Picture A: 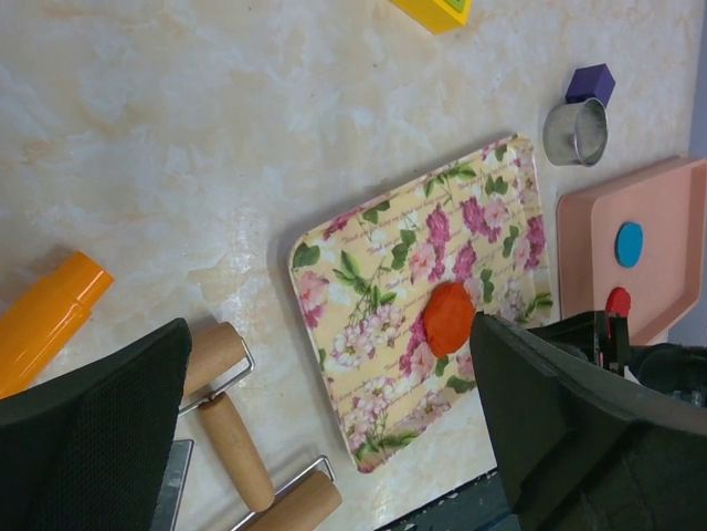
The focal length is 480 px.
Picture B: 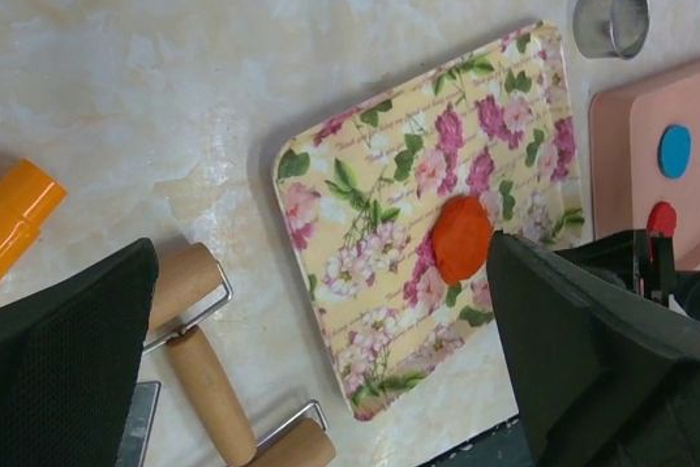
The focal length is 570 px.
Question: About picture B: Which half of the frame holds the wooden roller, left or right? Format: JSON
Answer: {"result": "left"}

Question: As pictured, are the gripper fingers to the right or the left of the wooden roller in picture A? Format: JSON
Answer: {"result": "right"}

